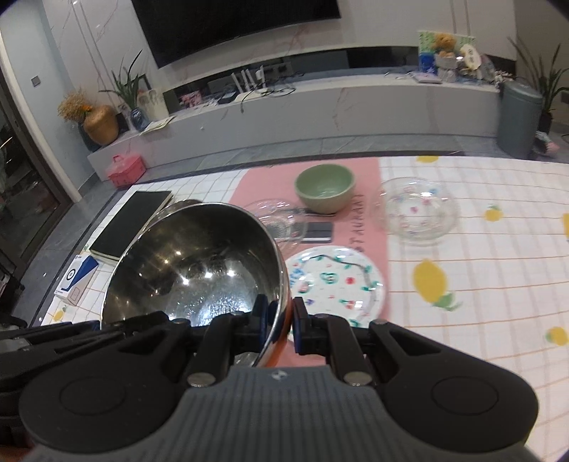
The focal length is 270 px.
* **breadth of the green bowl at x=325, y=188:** 0.10 m
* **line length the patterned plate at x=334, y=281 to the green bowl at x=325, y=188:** 0.18 m
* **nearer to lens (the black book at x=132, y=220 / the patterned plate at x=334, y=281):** the patterned plate
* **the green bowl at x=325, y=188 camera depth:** 0.45 m
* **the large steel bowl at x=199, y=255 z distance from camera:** 0.17 m
